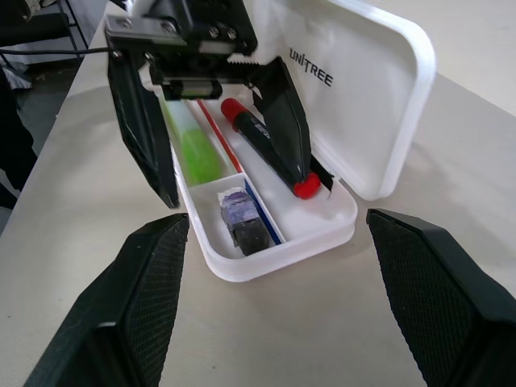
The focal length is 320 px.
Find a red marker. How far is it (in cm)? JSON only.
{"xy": [244, 122], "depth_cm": 23.8}
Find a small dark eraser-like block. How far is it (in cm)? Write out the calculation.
Position in the image: (239, 211)
Edges: (227, 227), (258, 213)
Size in pixels = √((258 - 227)² + (227 - 213)²) = 34 px
Physical size ≈ 1.9 cm
Distance = focal length × physical size / size in pixels = 320 × 1.9 / 34 = 17.9 cm
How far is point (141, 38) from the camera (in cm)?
13.8
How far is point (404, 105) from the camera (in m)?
0.130
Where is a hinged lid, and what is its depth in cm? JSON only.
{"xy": [360, 62], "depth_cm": 15.3}
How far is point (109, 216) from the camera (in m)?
0.203
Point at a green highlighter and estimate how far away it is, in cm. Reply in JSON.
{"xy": [199, 155], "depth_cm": 20.8}
